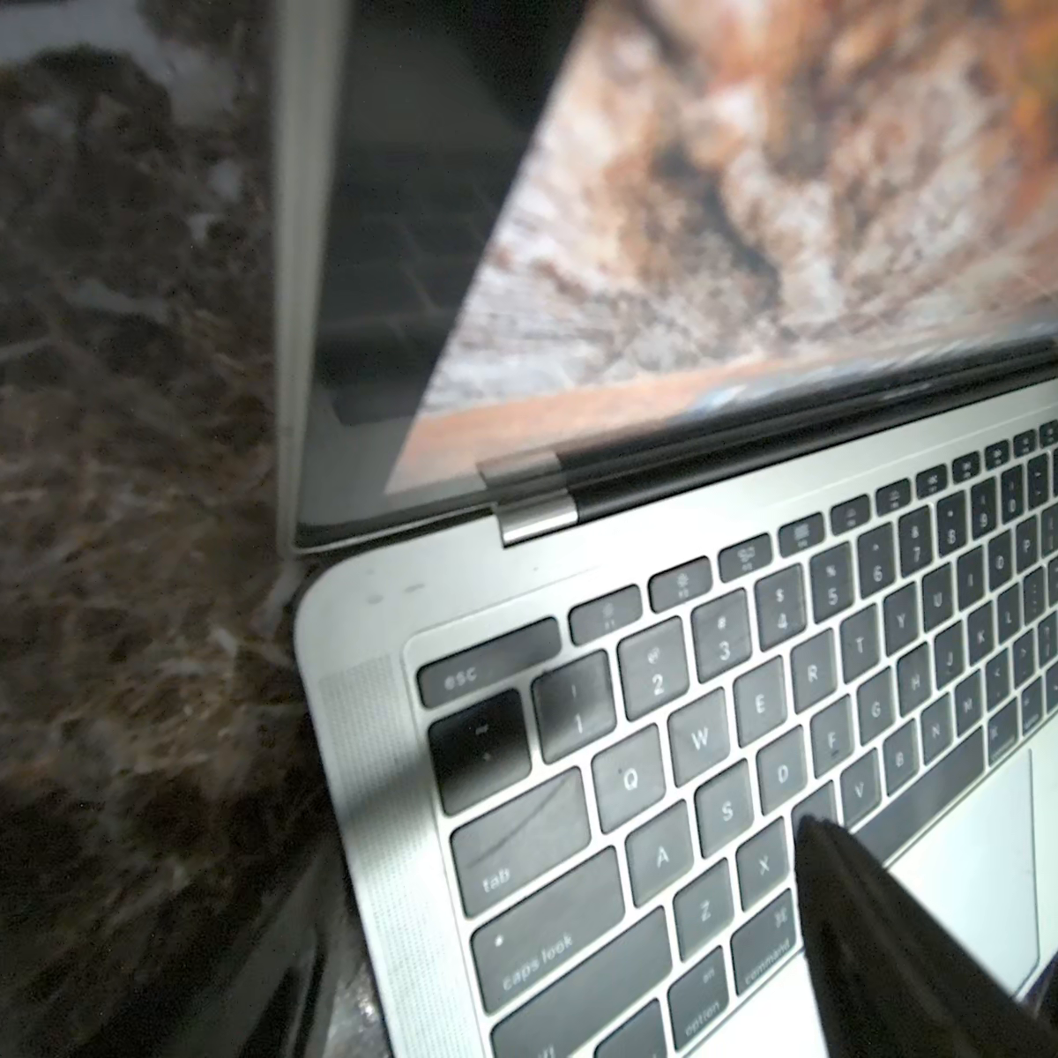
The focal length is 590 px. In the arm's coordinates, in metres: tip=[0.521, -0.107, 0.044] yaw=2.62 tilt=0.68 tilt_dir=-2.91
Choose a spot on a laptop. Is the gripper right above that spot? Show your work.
Laptop: pixel (711, 585)
Going straight down, the gripper lands at: (537, 814)
Error right in the image ≈ 0.043 m
Error up in the image ≈ 0.035 m
Image right, in the arm's axes = (cos(yaw), sin(yaw)) = (cos(2.62), sin(2.62)) = (-0.867, 0.498)
Image up, in the arm's axes = (-sin(yaw), cos(yaw)) = (-0.498, -0.867)
Move = error right × image right + error up × image up = 0.043 × (-0.867, 0.498) + 0.035 × (-0.498, -0.867) = (-0.055, -0.009) m
Target = tip + move = (0.521, -0.107) + (-0.055, -0.009) = (0.466, -0.116) m
Length of the move = √((-0.055)² + (-0.009)²) = 0.056 m
Lined up (within 0.02 m)? 0.056 ≥ 0.02, so no
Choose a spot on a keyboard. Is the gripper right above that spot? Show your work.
Keyboard: pixel (835, 666)
Going straight down, the gripper lands at: (537, 814)
Error right in the image ≈ 0.088 m
Error up in the image ≈ 0.012 m
Image right, in the arm's axes = (cos(yaw), sin(yaw)) = (cos(2.62), sin(2.62)) = (-0.867, 0.498)
Image up, in the arm's axes = (-sin(yaw), cos(yaw)) = (-0.498, -0.867)
Move = error right × image right + error up × image up = 0.088 × (-0.867, 0.498) + 0.012 × (-0.498, -0.867) = (-0.082, 0.033) m
Target = tip + move = (0.521, -0.107) + (-0.082, 0.033) = (0.439, -0.074) m
Length of the move = √((-0.082)² + 0.033²) = 0.088 m
Lined up (within 0.02 m)? 0.088 ≥ 0.02, so no
